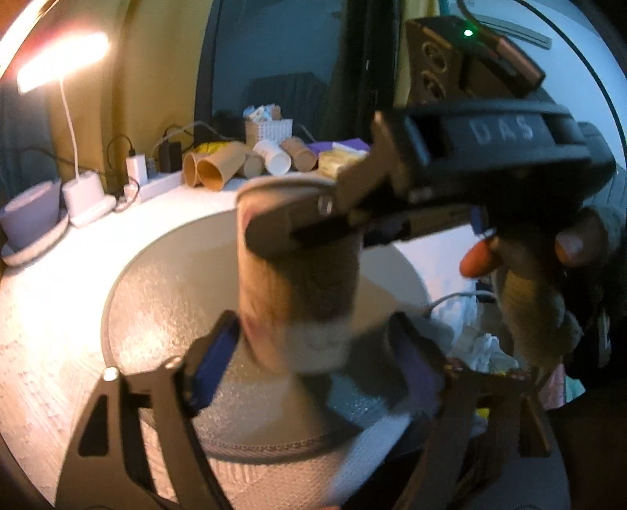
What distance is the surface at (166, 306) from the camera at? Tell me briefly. I'd estimate 170 mm.
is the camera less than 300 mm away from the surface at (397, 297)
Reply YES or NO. YES
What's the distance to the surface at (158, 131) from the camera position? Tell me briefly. It's 386 mm away.
